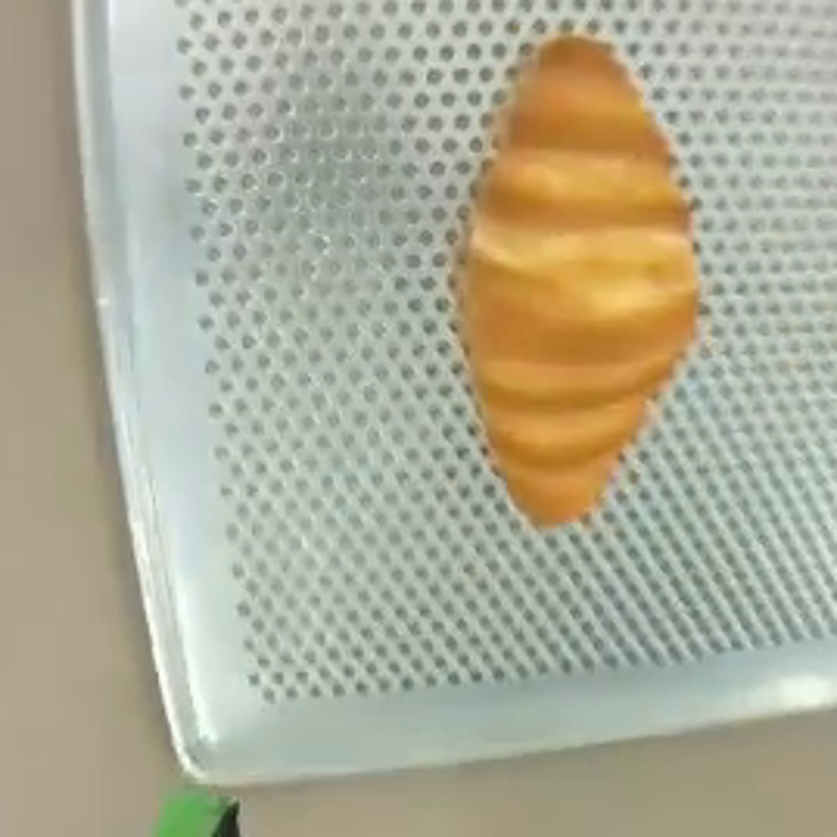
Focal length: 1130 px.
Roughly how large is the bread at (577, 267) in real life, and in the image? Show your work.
Physical size ≈ 14.3 cm
Edges: (577, 38), (577, 518)
Size in pixels = 518 - 38 = 480 px
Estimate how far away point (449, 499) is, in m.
0.37
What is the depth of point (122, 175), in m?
0.31
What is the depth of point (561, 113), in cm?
29.9
